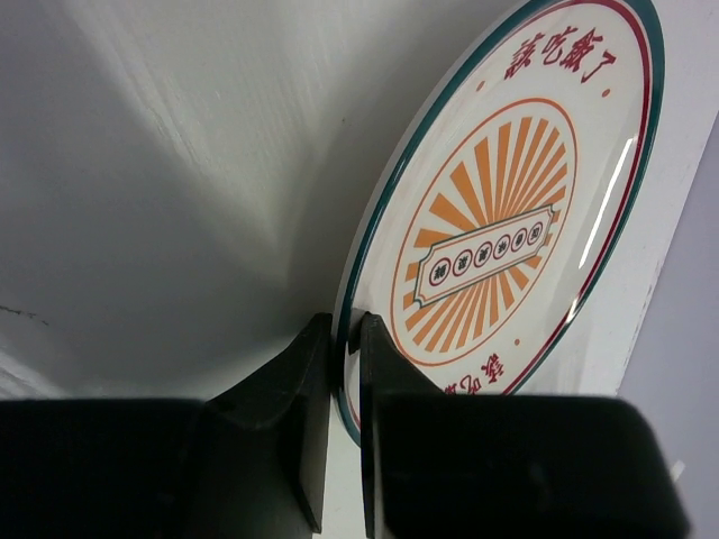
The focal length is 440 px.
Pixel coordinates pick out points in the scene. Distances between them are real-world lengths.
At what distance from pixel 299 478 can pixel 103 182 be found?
0.070m

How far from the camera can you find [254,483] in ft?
0.179

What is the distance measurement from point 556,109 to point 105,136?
0.512ft

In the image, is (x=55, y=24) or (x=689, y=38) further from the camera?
(x=689, y=38)

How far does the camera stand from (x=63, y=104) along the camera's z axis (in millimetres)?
80

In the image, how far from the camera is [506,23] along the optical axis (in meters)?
0.122

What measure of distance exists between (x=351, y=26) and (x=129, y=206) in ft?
0.223

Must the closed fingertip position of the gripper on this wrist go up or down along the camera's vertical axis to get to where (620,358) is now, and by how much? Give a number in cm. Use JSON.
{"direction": "down", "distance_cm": 7.9}

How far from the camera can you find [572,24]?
5.58 inches

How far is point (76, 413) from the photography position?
3.3 cm

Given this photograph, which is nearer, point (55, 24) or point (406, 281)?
point (55, 24)

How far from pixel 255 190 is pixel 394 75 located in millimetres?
50

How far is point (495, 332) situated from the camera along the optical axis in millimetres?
226

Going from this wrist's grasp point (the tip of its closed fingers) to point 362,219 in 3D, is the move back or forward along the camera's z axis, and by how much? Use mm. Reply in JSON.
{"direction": "back", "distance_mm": 21}

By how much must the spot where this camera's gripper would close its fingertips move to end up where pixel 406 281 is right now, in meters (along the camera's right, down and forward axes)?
(0.022, -0.014, 0.011)

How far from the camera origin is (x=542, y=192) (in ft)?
0.635

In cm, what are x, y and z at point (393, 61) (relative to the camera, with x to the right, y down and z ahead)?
(0.9, -5.8, 11.9)

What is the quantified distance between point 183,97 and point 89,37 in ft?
0.061

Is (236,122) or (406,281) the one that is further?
(406,281)

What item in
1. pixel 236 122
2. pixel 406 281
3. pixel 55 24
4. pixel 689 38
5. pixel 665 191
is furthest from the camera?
pixel 665 191

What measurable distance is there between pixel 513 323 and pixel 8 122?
0.222m

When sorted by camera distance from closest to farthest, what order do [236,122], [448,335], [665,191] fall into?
1. [236,122]
2. [448,335]
3. [665,191]

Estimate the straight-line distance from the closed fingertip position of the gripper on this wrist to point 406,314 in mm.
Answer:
31

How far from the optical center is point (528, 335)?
0.257 metres

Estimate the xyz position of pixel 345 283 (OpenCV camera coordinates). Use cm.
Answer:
(-0.5, 0.2, 13.2)

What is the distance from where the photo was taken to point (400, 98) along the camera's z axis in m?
0.126

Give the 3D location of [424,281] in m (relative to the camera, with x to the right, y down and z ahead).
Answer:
(0.024, 0.002, 0.168)
